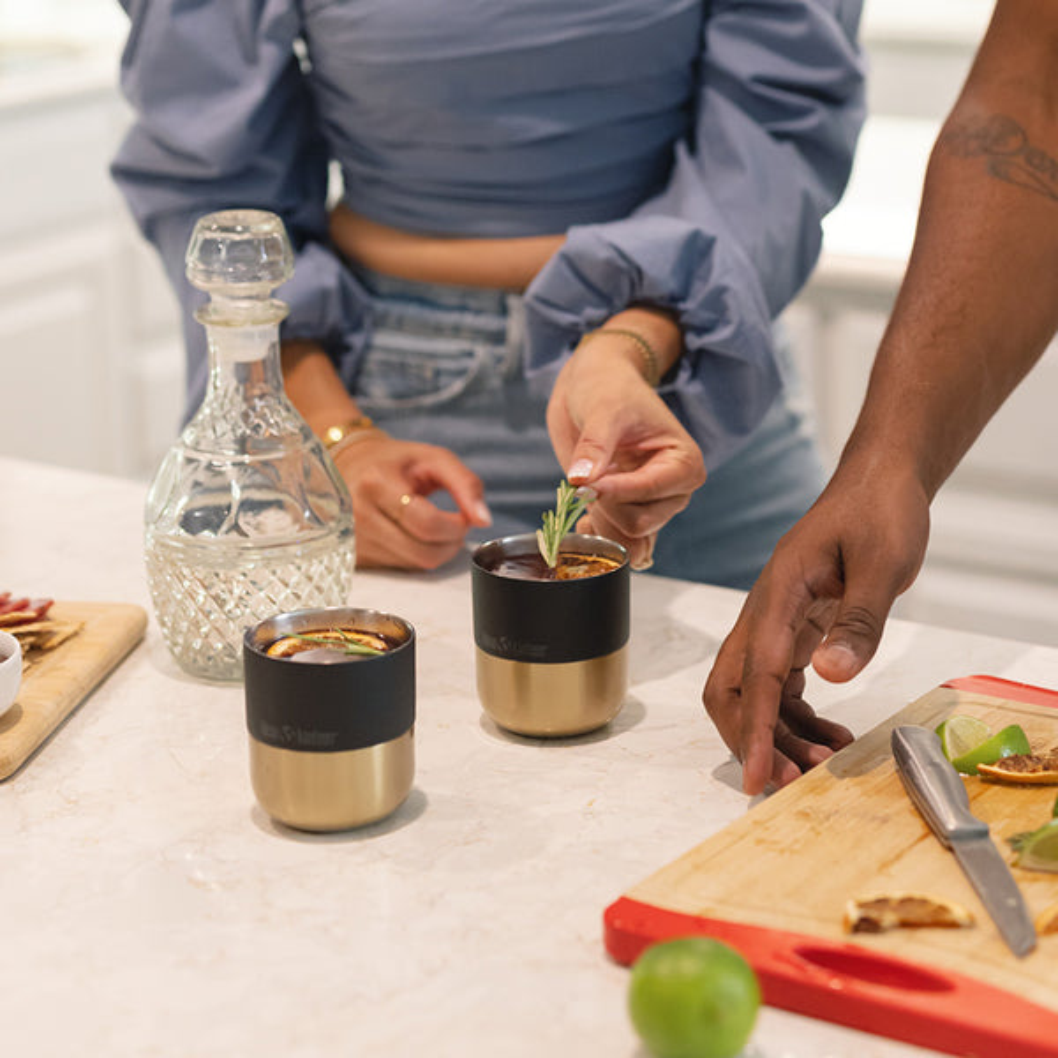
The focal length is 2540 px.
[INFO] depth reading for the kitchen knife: 3.8ft
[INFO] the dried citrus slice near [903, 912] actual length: 0.2ft
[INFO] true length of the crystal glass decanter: 0.9ft
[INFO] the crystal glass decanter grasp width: 0.3ft
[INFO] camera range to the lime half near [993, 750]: 4.1ft
